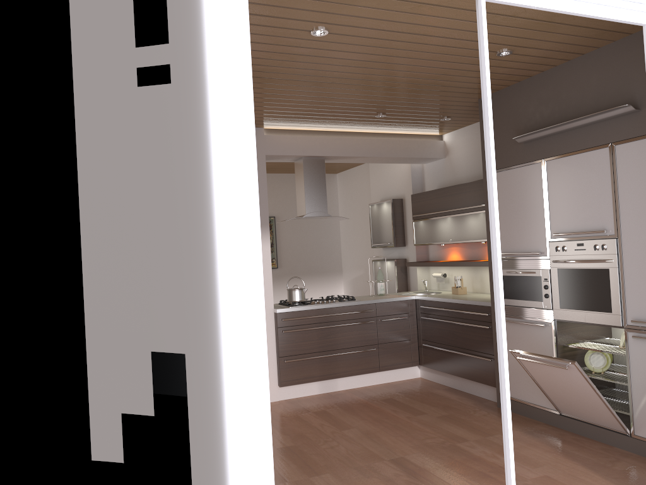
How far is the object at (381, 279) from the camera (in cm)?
635.8
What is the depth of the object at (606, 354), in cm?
422.9
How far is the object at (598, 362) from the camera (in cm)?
414.8
